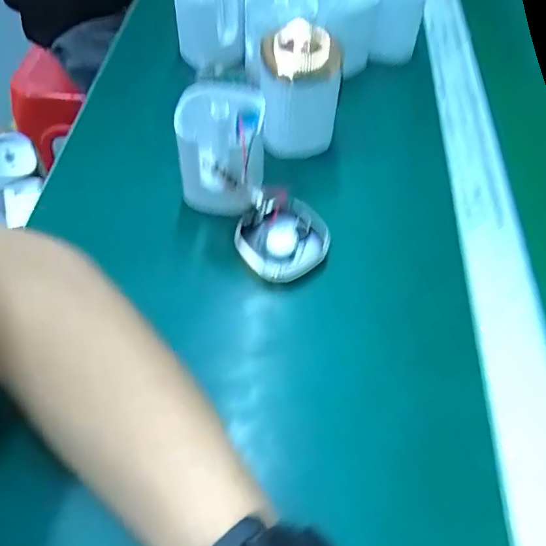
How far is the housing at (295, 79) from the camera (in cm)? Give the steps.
Edge pixels: (300, 16), (300, 159)
Actual span ≈ 10.6 cm
Span in pixels = 159 − 16 = 143 px
Focal length ≈ 520 px
Distance from the camera = focal length × actual span ÷ span in pixels = 520 × 10.6 ÷ 143 = 38.5 cm
